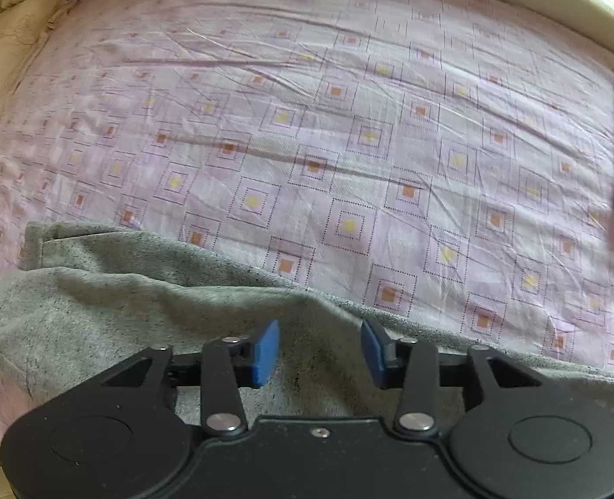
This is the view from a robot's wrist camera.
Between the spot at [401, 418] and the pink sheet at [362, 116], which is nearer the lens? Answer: The spot at [401, 418]
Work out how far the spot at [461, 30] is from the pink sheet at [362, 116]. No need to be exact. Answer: 23 centimetres
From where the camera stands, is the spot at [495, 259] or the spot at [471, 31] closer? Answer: The spot at [495, 259]
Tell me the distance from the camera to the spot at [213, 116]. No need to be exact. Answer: 32 centimetres
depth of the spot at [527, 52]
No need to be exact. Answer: 32 centimetres
